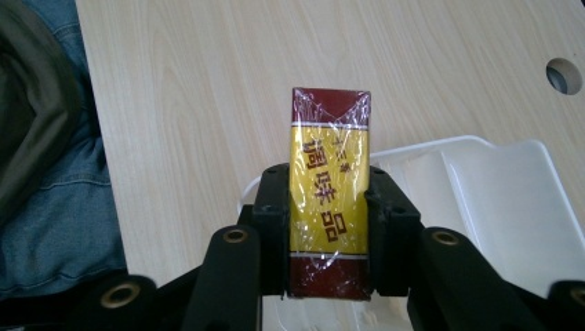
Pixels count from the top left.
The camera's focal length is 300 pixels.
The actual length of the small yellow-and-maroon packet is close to 6 centimeters.
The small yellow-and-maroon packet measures 2 centimeters across.
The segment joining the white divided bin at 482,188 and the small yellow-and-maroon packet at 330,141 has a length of 26 centimeters.
